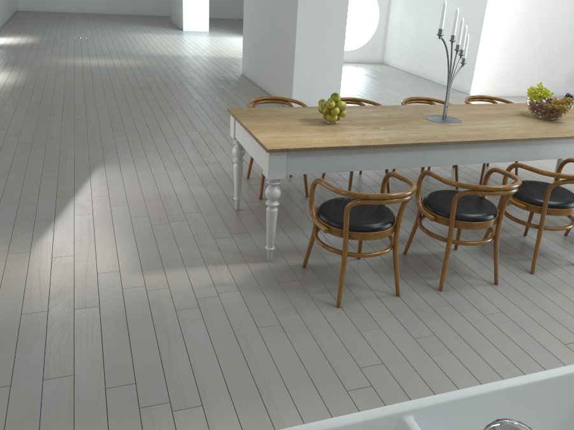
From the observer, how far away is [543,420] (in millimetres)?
1228

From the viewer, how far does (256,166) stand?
545 centimetres

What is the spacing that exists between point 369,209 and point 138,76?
686cm

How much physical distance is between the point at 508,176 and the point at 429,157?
54cm

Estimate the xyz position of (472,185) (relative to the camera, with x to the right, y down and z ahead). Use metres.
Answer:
(1.05, -0.17, 3.18)

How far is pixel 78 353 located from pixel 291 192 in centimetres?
251

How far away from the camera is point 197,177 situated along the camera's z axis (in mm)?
5102

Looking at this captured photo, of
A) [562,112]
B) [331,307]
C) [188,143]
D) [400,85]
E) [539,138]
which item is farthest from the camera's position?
[400,85]

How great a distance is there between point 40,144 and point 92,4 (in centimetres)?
1425

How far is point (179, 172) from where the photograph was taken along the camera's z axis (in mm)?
5178

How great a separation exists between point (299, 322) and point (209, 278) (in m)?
0.69

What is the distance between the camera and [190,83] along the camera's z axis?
8905mm

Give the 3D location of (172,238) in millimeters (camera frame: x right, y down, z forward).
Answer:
(-795, 162, 3965)

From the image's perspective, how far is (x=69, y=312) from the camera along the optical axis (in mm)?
3091

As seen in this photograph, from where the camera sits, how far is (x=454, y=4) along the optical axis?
970 centimetres

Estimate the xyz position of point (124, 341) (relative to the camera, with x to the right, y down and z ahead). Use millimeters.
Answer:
(-818, 636, 2890)

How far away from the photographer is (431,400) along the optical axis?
44.5 inches

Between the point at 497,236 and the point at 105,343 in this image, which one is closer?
the point at 105,343

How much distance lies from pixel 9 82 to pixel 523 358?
309 inches

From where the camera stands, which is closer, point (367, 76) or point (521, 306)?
point (521, 306)

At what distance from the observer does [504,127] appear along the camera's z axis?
4180 mm

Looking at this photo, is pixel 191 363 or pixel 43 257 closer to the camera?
pixel 191 363

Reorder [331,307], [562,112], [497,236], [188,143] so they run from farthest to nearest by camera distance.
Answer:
[188,143] → [562,112] → [497,236] → [331,307]
